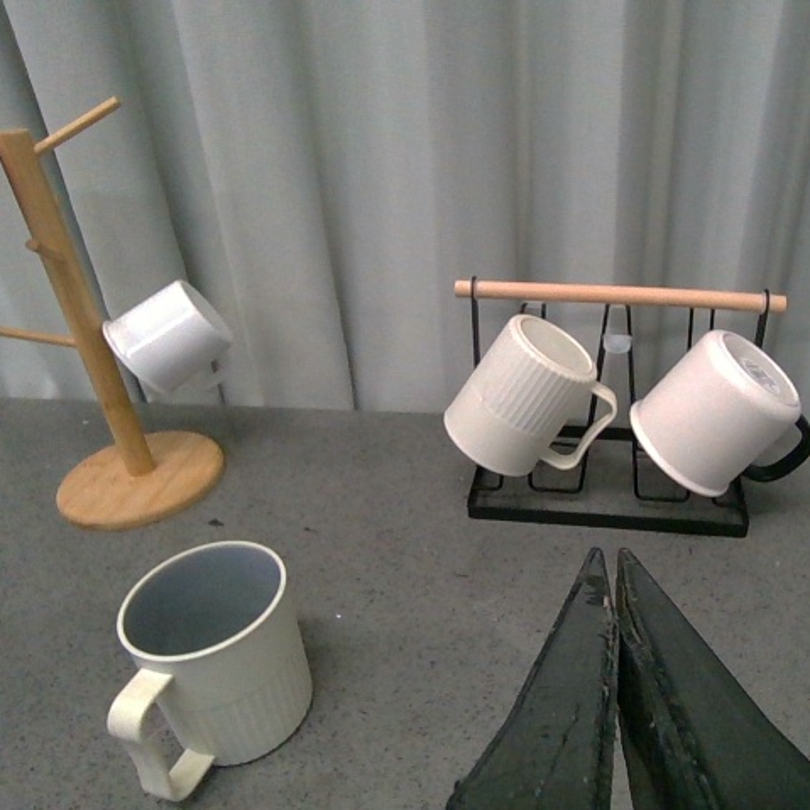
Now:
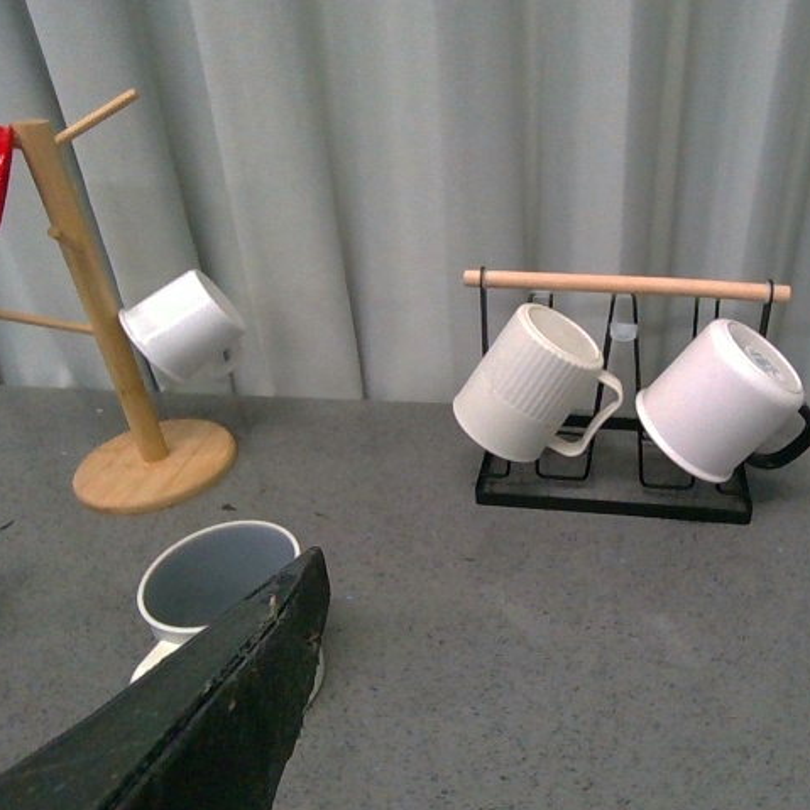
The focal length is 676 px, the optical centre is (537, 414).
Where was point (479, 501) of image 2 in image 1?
[471, 515]
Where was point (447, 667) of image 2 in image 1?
[438, 688]
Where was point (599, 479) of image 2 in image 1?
[593, 491]
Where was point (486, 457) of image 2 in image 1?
[478, 470]
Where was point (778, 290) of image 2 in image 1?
[774, 300]
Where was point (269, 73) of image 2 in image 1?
[255, 80]
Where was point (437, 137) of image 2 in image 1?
[426, 145]
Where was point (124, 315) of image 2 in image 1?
[107, 327]
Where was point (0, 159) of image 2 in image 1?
out of view
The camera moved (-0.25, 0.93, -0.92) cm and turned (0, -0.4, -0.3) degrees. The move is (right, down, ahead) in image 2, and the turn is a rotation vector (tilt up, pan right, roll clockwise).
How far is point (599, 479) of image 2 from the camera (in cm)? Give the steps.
Same point in image 1: (593, 491)
Lens distortion: small
Without the rotation = (593, 491) rotated by (0, 0.4, 0.3) degrees = (597, 491)
Disparity in y = 491 - 479 = 12 px
Pixels from centre = 491 - 414 = 77 px
Depth = (focal length * move down - pixels from centre * move ahead) / disparity = (676 * 0.93 - 77 * (-0.92)) / 12 = (628.68 - (-70.84)) / 12 = 699.52 / 12 = 58.3 cm
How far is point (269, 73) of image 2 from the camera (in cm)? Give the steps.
Same point in image 1: (255, 80)
Lens distortion: small
Without the rotation = (255, 80) rotated by (0, 0.4, 0.3) degrees = (262, 80)
Disparity in x = 262 - 269 = -7 px, too small to triangulate
Estimated depth ≈ 53.4 cm
